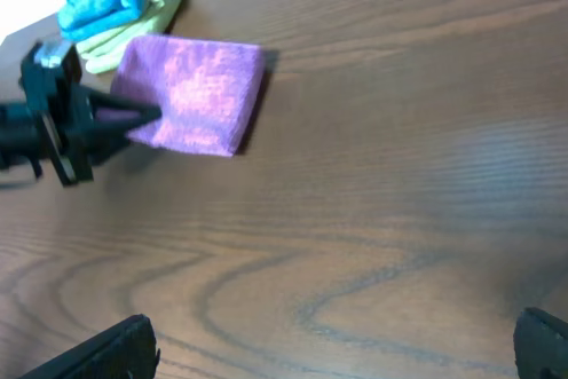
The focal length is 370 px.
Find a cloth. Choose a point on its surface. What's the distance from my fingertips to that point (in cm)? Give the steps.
Where the fingertips would meet: pixel (325, 340), depth ≈ 9.5 cm
Cloth: pixel (196, 76), depth ≈ 36.0 cm
Forward = object depth − fingertip depth = 36.0 − 9.5 = 26.5 cm
Right of the fingertips ≈ -12.6 cm
Down from the fingertips ≈ -16.0 cm
Distance = √(forward² + right² + down²) = √(26.5² + (-12.6)² + (-16.0)²) = 33.4 cm
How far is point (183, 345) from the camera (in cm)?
29.2
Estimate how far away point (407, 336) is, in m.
0.224
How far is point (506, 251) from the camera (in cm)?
21.9
